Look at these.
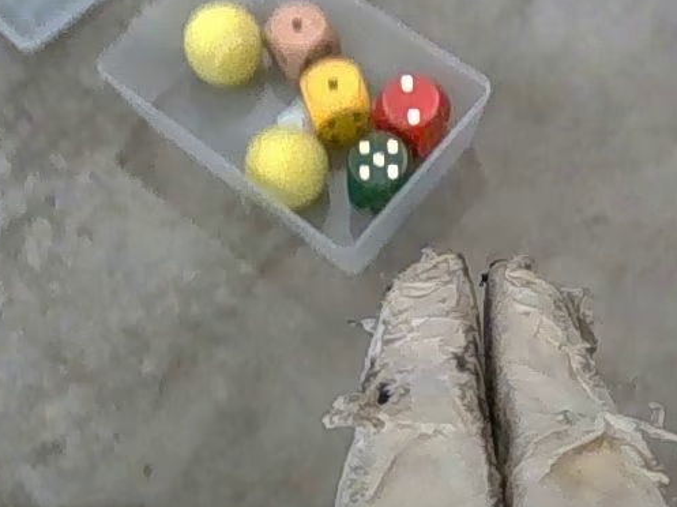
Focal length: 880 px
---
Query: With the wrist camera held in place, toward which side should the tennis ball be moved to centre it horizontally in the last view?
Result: right
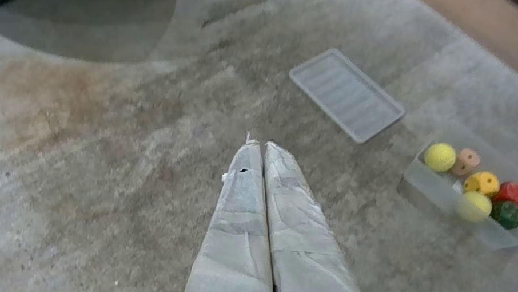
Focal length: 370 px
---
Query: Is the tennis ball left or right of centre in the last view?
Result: right
